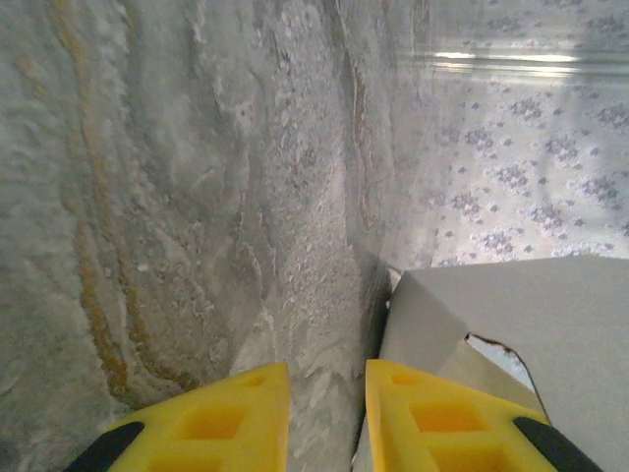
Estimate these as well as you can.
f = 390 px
Question: Can you tell how far pixel <464, 410> is from the camera?
A: 23.7 cm B: 12.7 cm C: 6.8 cm
Answer: C

Question: Along the viewing direction, how far away is pixel <362, 377>?
A: 48.1 cm B: 26.0 cm C: 165.2 cm D: 89.1 cm
Answer: B

Question: Length of the straight line joining pixel <270, 35> and pixel <464, 410>?
A: 25.3 cm B: 43.9 cm C: 14.6 cm D: 8.4 cm
Answer: D

